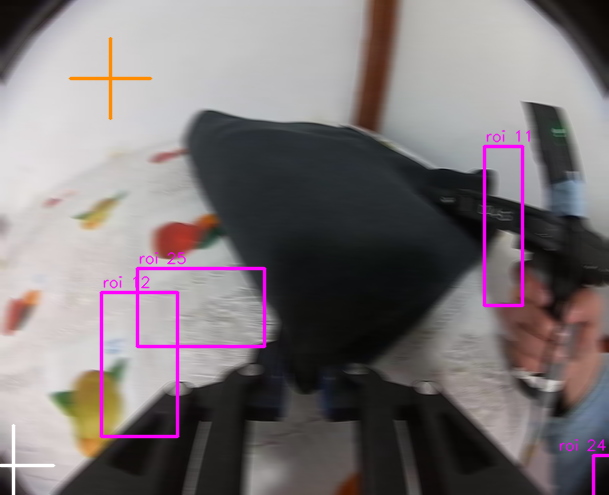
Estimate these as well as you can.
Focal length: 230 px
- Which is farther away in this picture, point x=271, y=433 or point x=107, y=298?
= point x=107, y=298
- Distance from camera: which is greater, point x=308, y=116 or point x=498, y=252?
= point x=308, y=116
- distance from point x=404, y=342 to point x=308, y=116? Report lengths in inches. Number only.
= 21.6
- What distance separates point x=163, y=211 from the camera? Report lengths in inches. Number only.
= 7.6
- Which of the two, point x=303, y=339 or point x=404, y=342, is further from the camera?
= point x=404, y=342
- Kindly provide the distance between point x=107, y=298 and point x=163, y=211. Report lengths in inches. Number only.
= 4.0
